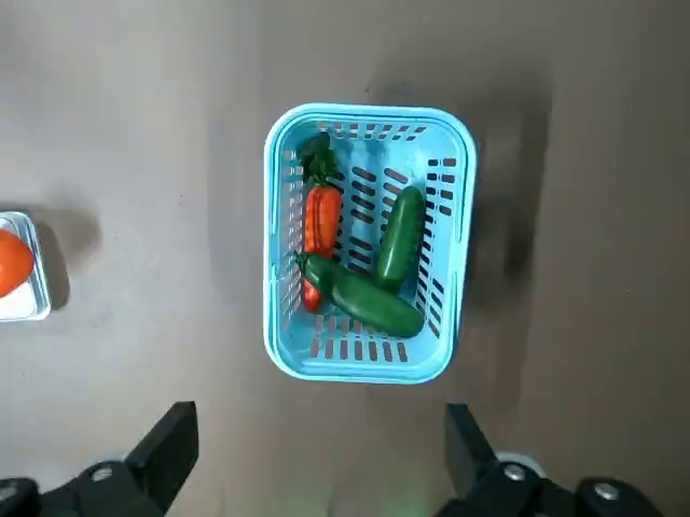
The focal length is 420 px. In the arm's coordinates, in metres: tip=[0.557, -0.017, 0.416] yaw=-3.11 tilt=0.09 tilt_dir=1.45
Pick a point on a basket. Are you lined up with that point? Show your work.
Basket: at (389, 150)
Where the gripper would land: (344, 239)
Gap right in the picture: about 0.059 m
Gap up in the picture: about 0.116 m
Picture right, in the arm's axes = (cos(yaw), sin(yaw)) = (cos(-3.11), sin(-3.11)) = (-1.000, -0.032)
Picture up, in the arm's axes = (-sin(yaw), cos(yaw)) = (0.032, -1.000)
Move = gap right * picture right + gap up * picture up = 0.059 * (-1.000, -0.032) + 0.116 * (0.032, -1.000) = (-0.055, -0.118) m
New position = tip + move = (0.557, -0.017) + (-0.055, -0.118) = (0.502, -0.135) m
Length of the move = sqrt((-0.055)^2 + (-0.118)^2) = 0.130 m
Lined up (within 0.02 m)? 0.130 >= 0.02, so no
